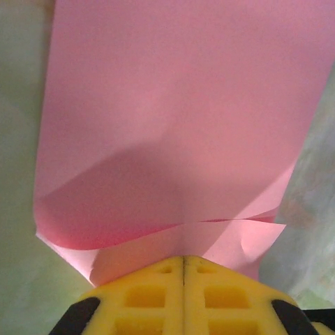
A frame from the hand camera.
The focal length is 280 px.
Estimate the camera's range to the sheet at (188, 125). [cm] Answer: 7.8
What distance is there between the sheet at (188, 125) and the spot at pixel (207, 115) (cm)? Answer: 0.8
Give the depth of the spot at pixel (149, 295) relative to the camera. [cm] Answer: 7.2
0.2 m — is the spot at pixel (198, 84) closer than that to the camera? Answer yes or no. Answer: yes
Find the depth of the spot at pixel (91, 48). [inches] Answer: 2.2
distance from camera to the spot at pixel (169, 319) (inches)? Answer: 2.2
